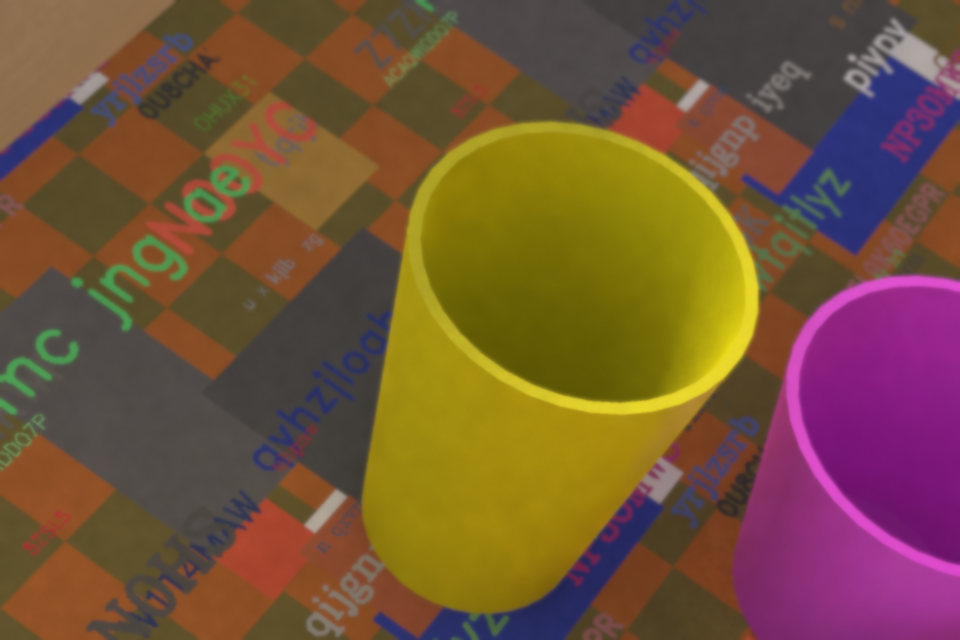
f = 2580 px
[INFO] the cup located at (x=563, y=312) depth (from camera): 635 mm
[INFO] sensor-to-point (x=947, y=273) distance: 746 mm
[INFO] point (x=881, y=403) depth from viewpoint: 661 mm
[INFO] point (x=835, y=383)–the cup located at (x=563, y=312) distance: 72 mm
[INFO] point (x=499, y=439) depth estimate: 566 mm
[INFO] true distance point (x=491, y=260) to point (x=881, y=403): 113 mm
[INFO] range to point (x=491, y=260): 622 mm
